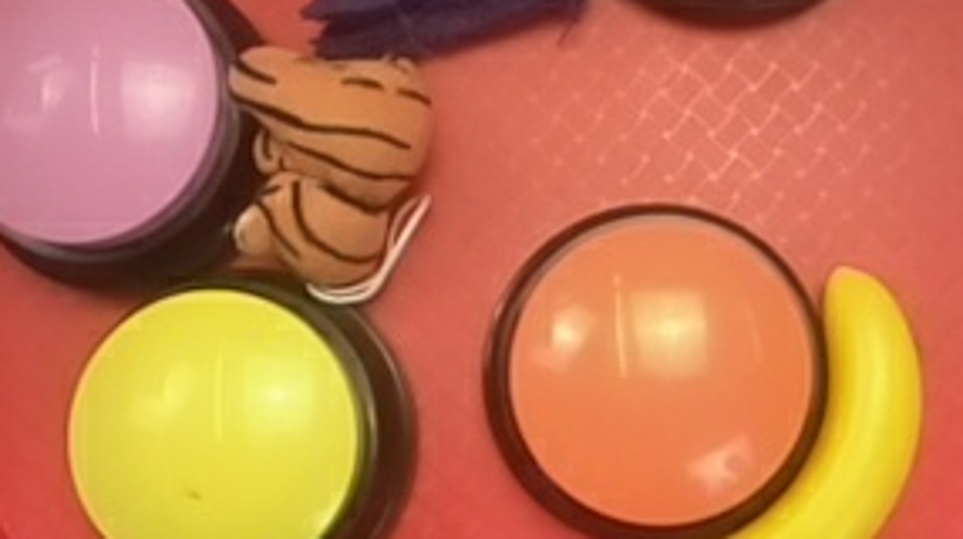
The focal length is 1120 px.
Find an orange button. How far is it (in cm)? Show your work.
Position in the image: (654, 368)
Endpoints: (493, 356), (821, 395)
Size in the image = √((821 - 493)² + (395 - 356)²) = 330 px
Real size ≈ 7.8 cm
Depth = focal length × real size / size in the image = 1120 × 7.8 / 330 = 26.5 cm
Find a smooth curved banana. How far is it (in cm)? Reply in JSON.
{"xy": [836, 453], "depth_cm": 27.0}
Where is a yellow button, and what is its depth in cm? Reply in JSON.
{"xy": [223, 439], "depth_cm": 25.2}
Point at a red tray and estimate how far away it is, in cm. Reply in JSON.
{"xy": [954, 139], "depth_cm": 29.4}
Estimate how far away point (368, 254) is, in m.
0.275
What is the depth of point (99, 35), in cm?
25.8
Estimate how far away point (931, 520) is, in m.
0.289
